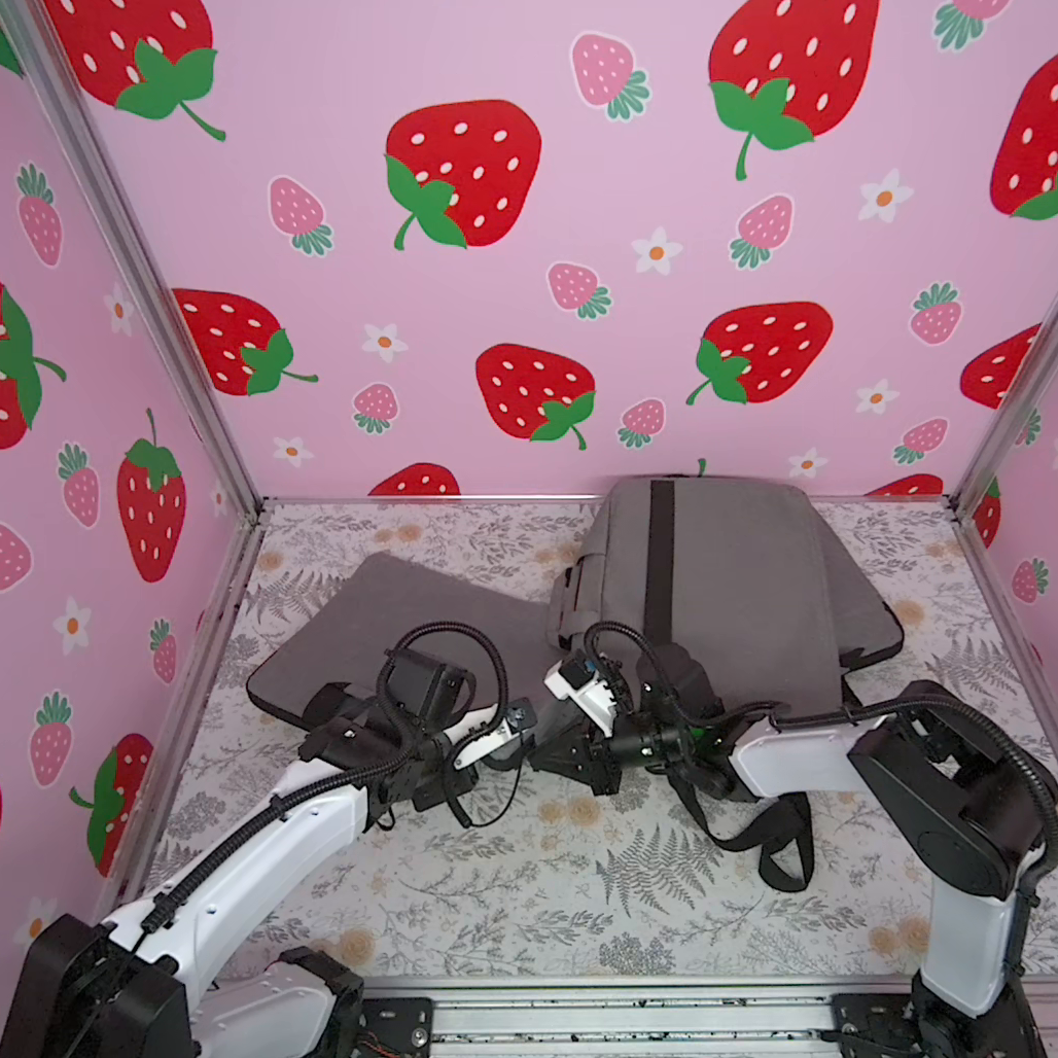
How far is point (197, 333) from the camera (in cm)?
102.8
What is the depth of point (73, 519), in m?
0.841
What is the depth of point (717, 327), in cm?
104.3
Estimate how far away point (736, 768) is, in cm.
70.1
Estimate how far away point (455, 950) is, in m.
0.814
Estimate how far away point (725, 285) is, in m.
0.989
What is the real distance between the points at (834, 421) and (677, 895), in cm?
73.7
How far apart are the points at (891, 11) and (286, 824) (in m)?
0.942
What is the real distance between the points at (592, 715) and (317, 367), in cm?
66.1
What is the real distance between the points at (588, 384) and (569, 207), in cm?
25.9
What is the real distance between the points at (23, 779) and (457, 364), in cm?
72.2
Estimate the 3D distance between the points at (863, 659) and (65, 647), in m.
0.970
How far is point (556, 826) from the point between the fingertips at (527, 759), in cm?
10.4
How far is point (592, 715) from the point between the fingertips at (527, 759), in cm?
10.8
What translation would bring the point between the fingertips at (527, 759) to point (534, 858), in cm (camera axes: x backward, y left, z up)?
-1.9, -0.7, -12.0
